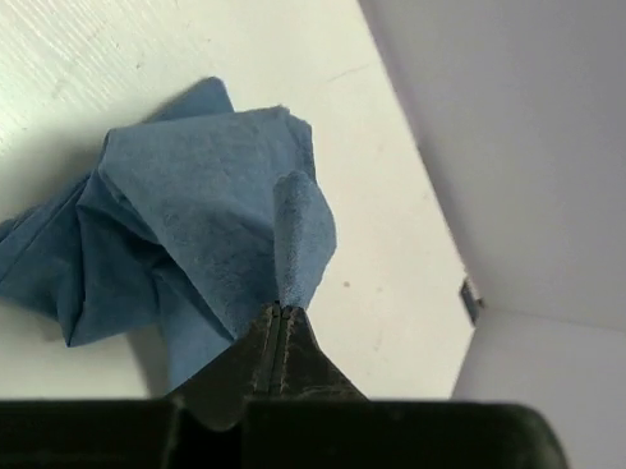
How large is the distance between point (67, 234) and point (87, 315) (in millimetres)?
50

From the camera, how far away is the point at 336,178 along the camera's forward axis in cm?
52.0

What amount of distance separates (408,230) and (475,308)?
1.101 ft

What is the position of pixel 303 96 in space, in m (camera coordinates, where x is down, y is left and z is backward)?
(-0.127, 0.009, -0.470)

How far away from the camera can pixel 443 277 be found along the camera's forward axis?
758 millimetres

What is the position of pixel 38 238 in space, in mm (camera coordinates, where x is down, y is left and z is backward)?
(2, 155, -278)

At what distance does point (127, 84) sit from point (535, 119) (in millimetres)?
441

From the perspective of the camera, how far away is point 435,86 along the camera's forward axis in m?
0.59

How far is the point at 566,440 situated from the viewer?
2.436 feet

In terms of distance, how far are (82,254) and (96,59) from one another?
121 mm

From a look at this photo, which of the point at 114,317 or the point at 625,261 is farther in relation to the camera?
the point at 625,261

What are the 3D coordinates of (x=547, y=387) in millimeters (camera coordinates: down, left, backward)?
(248, -380, -804)

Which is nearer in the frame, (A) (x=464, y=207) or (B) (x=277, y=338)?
(B) (x=277, y=338)

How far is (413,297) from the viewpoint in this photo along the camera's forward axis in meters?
0.68

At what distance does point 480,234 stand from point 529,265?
9.3cm

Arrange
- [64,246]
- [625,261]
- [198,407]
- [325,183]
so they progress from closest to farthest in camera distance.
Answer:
[198,407] → [64,246] → [325,183] → [625,261]

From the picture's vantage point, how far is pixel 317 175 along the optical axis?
0.50 m

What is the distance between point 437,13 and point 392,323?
35.9cm

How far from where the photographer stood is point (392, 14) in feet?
1.77

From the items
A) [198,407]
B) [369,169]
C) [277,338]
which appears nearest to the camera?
[198,407]

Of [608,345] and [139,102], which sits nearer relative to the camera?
[139,102]

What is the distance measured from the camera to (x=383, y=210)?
1.970ft

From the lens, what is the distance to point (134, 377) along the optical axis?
344mm
